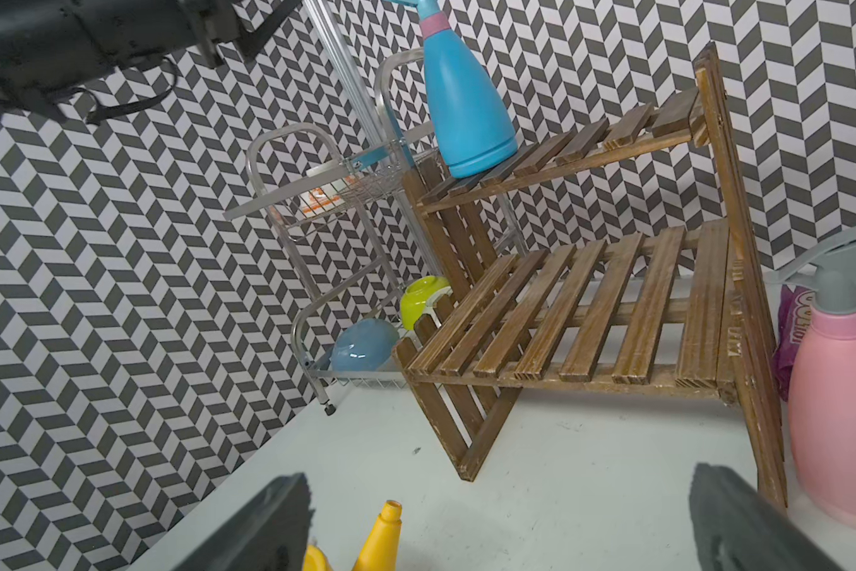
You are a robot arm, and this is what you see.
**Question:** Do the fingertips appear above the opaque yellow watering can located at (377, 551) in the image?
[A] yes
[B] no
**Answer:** A

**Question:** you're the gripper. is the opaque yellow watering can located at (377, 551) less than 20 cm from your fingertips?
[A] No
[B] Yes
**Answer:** A

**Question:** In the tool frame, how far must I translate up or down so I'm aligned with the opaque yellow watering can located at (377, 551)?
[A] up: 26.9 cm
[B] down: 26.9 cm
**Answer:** B

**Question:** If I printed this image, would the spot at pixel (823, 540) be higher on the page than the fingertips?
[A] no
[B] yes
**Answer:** A

